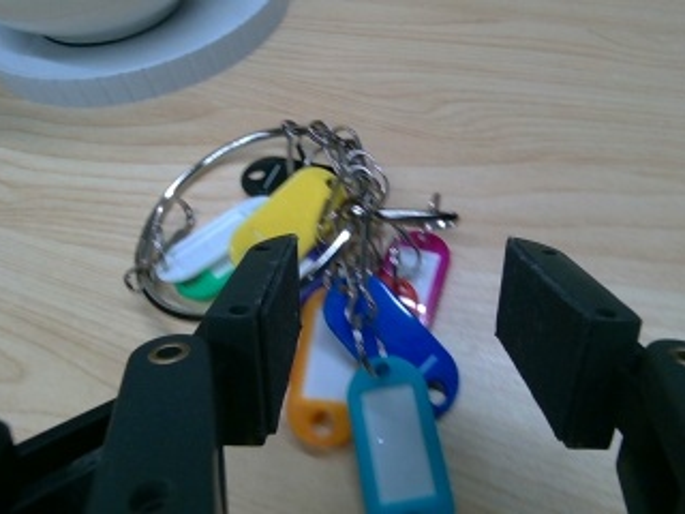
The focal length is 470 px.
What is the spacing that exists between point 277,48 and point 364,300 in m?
0.161

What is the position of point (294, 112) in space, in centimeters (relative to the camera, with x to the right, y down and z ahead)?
(-2.1, -6.4, 20.7)

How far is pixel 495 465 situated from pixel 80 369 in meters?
0.128

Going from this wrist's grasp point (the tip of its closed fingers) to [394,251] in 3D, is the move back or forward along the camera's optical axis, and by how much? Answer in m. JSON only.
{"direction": "forward", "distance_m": 0.043}

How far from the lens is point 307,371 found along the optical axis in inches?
5.29

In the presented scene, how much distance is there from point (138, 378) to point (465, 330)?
104mm

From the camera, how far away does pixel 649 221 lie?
160 millimetres

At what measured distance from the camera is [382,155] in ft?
0.619

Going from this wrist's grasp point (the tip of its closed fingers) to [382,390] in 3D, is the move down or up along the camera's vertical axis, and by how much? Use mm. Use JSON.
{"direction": "down", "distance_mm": 29}

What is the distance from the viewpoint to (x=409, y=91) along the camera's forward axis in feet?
0.685

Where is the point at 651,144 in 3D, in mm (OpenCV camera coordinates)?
(124, -45, 180)

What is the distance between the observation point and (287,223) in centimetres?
15.2

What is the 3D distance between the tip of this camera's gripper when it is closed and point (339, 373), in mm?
37

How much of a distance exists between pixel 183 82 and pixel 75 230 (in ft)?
0.283

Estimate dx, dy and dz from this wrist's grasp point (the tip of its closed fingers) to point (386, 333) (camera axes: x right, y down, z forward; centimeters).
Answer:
(-0.1, 1.5, 2.1)

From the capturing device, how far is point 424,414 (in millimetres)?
119

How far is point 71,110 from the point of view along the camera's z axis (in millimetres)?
221

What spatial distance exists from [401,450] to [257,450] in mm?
42

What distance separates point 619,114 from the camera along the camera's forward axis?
0.190 m

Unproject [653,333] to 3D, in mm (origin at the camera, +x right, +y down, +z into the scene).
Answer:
(96, 23, 138)

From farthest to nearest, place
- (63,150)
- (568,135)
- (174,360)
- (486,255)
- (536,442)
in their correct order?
(63,150) > (568,135) > (486,255) > (536,442) > (174,360)

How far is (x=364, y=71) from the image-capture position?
21.9 cm

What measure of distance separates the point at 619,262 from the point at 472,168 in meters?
0.063

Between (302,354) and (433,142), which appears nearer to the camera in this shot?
(302,354)

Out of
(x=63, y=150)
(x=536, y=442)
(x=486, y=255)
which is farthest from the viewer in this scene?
(x=63, y=150)

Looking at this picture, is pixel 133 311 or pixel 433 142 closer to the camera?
pixel 133 311

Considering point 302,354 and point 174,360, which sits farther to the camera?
point 302,354
